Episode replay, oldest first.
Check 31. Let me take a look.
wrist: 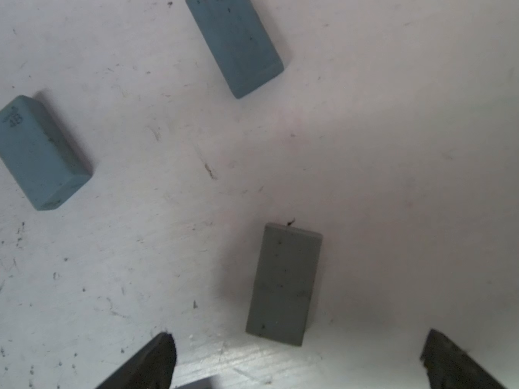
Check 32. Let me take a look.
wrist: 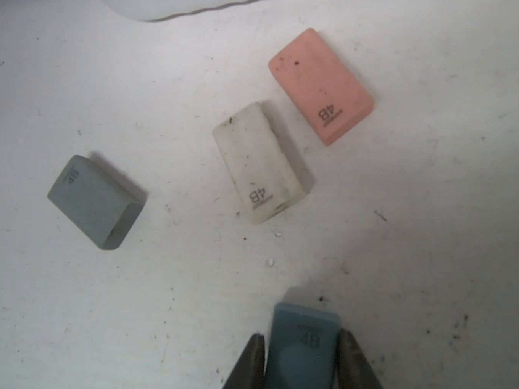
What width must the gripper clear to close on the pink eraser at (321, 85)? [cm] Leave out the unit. 2.5
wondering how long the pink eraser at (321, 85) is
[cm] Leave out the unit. 4.5
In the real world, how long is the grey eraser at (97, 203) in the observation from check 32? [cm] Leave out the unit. 4.5
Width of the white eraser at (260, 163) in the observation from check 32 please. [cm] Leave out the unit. 2.4
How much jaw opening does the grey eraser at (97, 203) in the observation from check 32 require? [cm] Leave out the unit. 2.6
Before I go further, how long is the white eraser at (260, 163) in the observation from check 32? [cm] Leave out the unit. 4.5
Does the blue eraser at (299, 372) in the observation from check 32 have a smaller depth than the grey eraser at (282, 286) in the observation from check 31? Yes
